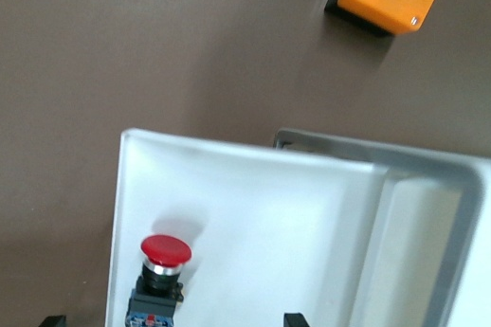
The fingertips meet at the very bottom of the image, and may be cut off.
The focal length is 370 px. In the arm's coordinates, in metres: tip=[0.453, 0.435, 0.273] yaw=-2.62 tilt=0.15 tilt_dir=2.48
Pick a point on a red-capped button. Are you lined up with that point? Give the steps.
Red-capped button: at (166, 251)
Spot straight below the gripper: (174, 226)
Gap right in the image ~ -0.006 m
Gap up in the image ~ -0.013 m
Image right, in the arm's axes = (cos(yaw), sin(yaw)) = (cos(-2.62), sin(-2.62)) = (-0.867, -0.498)
Image up, in the arm's axes = (-sin(yaw), cos(yaw)) = (0.498, -0.867)
Move = gap right * image right + gap up * image up = -0.006 * (-0.867, -0.498) + (-0.013) * (0.498, -0.867) = (-0.001, 0.014) m
New position = tip + move = (0.453, 0.435) + (-0.001, 0.014) = (0.452, 0.449) m
Length of the move = sqrt((-0.001)**2 + 0.014**2) = 0.014 m
Lined up (within 0.02 m)? 0.014 < 0.02, so yes
